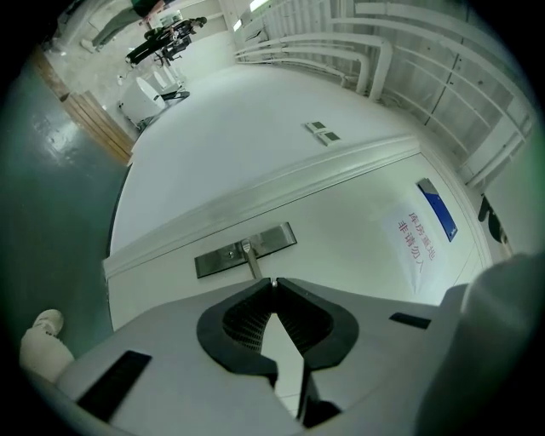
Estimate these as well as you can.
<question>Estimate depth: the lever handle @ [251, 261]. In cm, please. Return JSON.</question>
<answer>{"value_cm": 34.6}</answer>
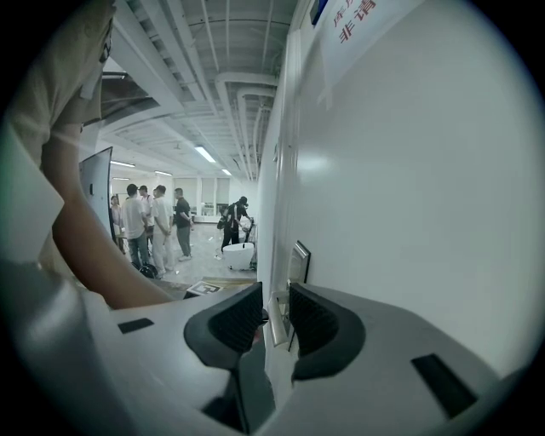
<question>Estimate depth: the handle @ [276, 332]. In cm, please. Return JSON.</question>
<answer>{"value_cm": 17.7}</answer>
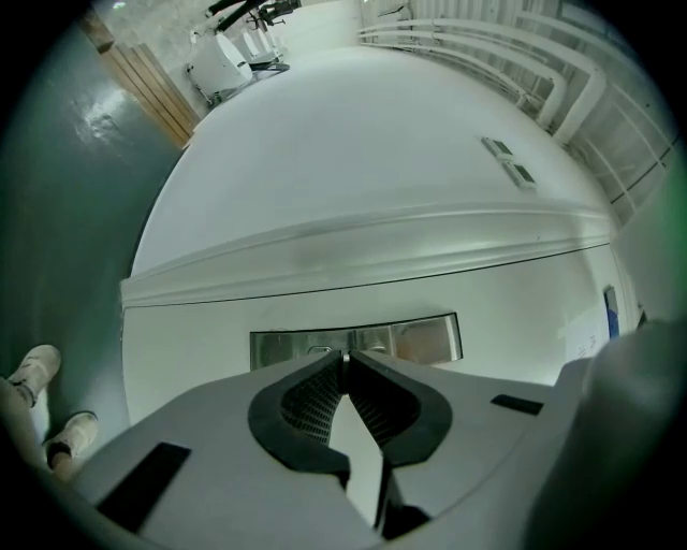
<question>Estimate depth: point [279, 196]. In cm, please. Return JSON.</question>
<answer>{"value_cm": 27.9}</answer>
